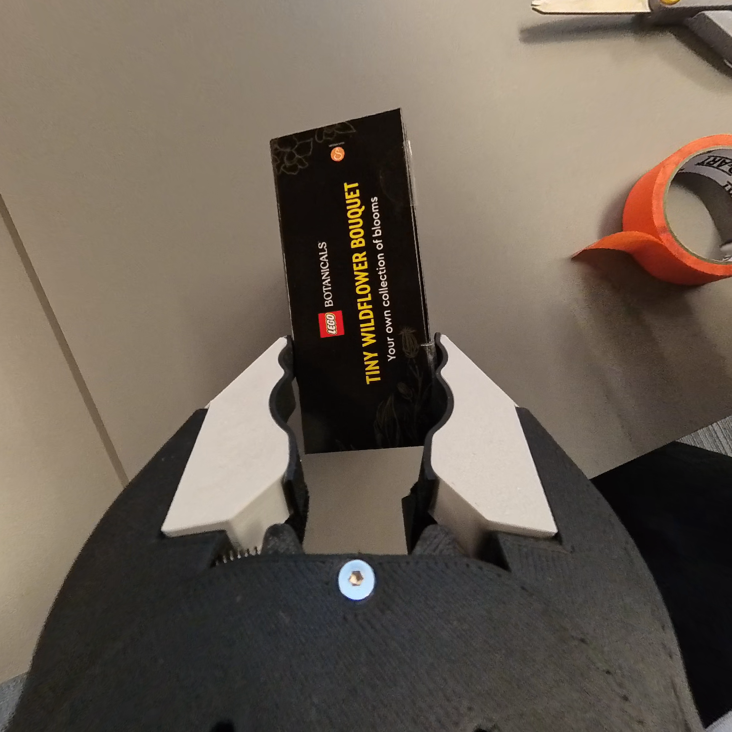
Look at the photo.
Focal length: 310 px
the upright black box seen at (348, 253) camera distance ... 13.0 cm
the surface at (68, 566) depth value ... 28.5 cm
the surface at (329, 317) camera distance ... 13.1 cm
